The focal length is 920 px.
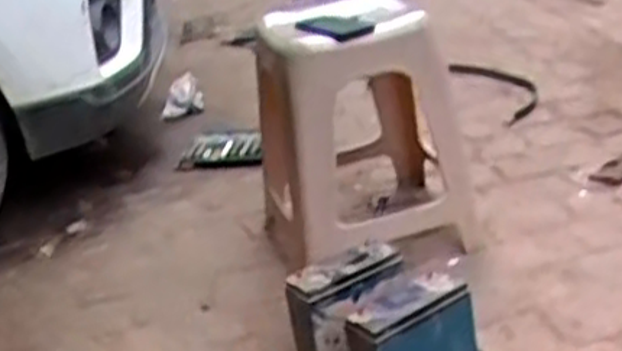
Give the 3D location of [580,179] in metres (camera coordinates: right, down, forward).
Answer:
(0.565, 0.009, 1.911)

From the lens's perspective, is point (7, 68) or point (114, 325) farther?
point (7, 68)

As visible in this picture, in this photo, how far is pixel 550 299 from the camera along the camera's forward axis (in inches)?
61.23

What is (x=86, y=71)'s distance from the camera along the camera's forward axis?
194.4 cm

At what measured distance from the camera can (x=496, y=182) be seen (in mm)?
1976

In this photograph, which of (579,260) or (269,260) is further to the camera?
(269,260)

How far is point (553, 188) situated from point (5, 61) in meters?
1.15

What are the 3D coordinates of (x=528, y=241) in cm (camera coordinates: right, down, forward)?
(41.7, 12.7, 174.9)

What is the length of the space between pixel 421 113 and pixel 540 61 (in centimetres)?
102.3

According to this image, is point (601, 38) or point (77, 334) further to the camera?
point (601, 38)

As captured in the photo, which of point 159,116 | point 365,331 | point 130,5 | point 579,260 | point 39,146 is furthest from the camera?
point 159,116

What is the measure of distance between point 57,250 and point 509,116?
1.14 m

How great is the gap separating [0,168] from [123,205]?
1.238 feet

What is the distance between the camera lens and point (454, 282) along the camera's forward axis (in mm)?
1319

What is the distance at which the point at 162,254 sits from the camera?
1.85 m

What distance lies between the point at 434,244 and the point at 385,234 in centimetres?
11.7

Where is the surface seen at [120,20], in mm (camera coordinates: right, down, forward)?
(-440, -358, 2122)

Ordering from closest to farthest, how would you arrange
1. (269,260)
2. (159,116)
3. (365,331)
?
(365,331) → (269,260) → (159,116)

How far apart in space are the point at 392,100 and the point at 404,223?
29.1 centimetres

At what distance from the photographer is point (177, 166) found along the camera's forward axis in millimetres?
2320

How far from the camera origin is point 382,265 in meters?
1.39

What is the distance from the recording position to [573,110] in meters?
2.25

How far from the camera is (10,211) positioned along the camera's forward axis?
209.2 centimetres
